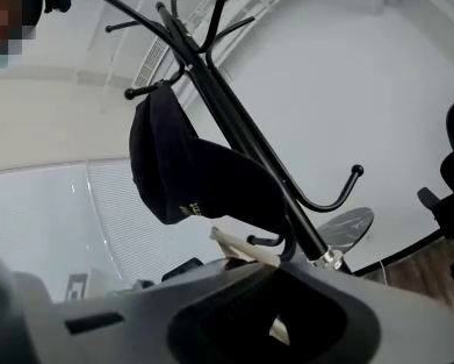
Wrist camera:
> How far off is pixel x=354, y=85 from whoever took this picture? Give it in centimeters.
Looks like 108.6 centimeters.
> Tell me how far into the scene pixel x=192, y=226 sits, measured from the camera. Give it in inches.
77.0 inches from the camera.
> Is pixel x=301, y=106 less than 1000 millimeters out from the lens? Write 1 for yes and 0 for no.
0
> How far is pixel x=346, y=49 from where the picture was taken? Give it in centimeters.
Approximately 107.3 centimeters.
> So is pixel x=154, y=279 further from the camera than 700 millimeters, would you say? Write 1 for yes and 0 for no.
1
